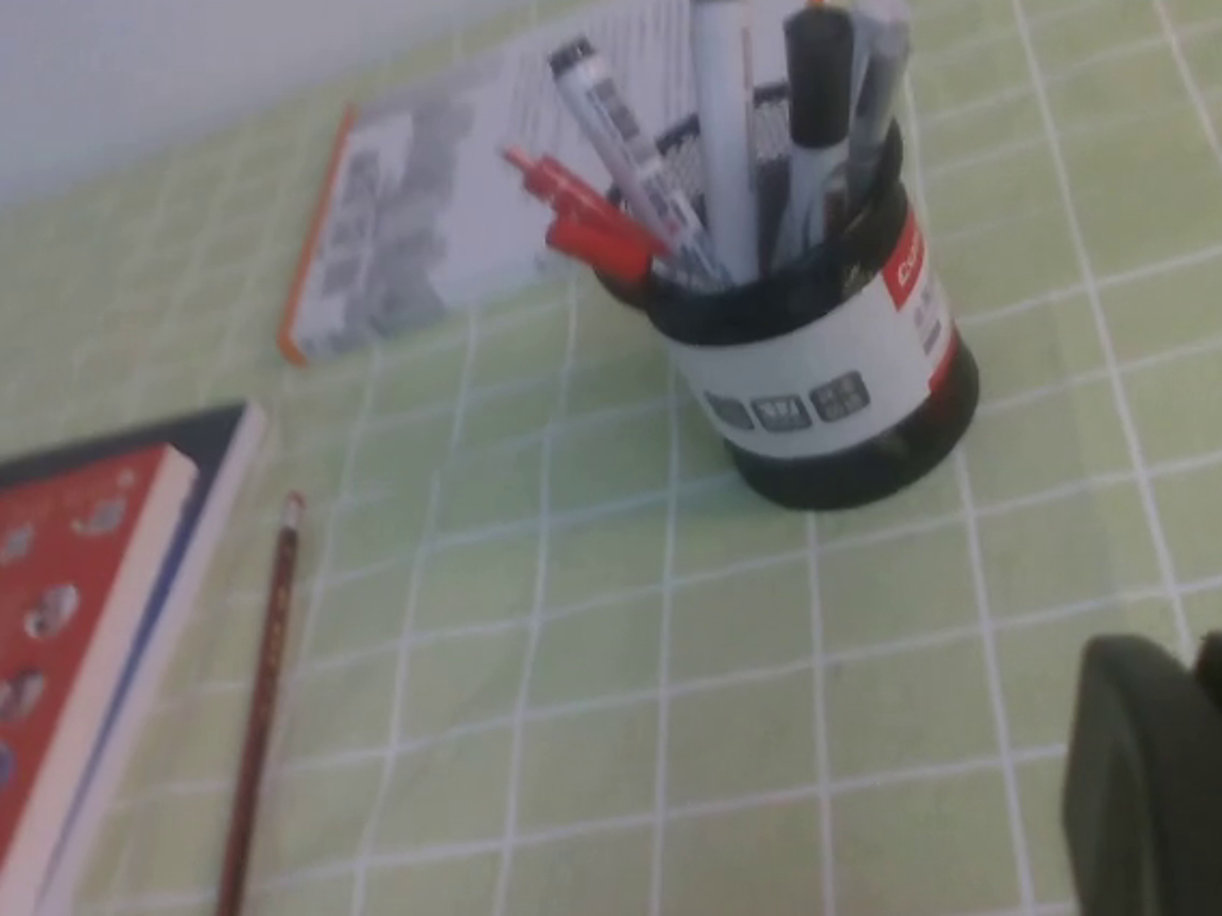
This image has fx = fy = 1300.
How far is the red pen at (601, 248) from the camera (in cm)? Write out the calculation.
Physical size ≈ 2.8 cm
Edge pixels: (553, 224), (647, 272)
Apparent size = sqrt((647 - 553)^2 + (272 - 224)^2) = 106 px
Distance from the camera = focal length * physical size / apparent size = 1300 * 2.8 / 106 = 34.3 cm
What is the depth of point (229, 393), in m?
0.59
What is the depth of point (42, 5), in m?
0.74
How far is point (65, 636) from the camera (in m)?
0.47
